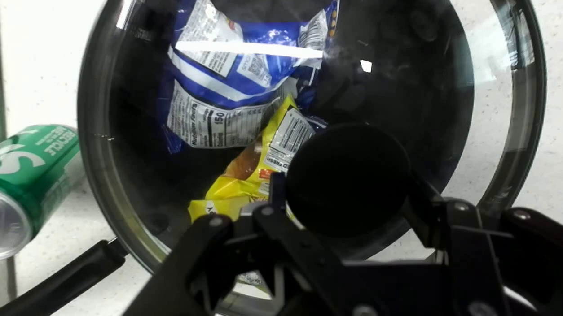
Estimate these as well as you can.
Q1. What's the z-distance of pixel (x=182, y=86) from the camera?
A1. ~9.0 in

Q2. For pixel (x=41, y=156) and pixel (x=411, y=80), whose distance to the camera is larger?
A2. pixel (x=411, y=80)

Q3. I want to know how far pixel (x=411, y=80) is from pixel (x=261, y=133).
A3. ~5.2 in

Q4. How far away does pixel (x=250, y=260) sit from the point where this was shot?
A4. ~4.5 in

Q5. Guess how far pixel (x=13, y=175) is from the lens.
A5. ~7.9 in

Q6. Tell me the distance from the viewpoint to pixel (x=261, y=133).
A6. ~9.8 in

Q7. What distance separates pixel (x=534, y=138) from the camera?
A7. ~8.3 in

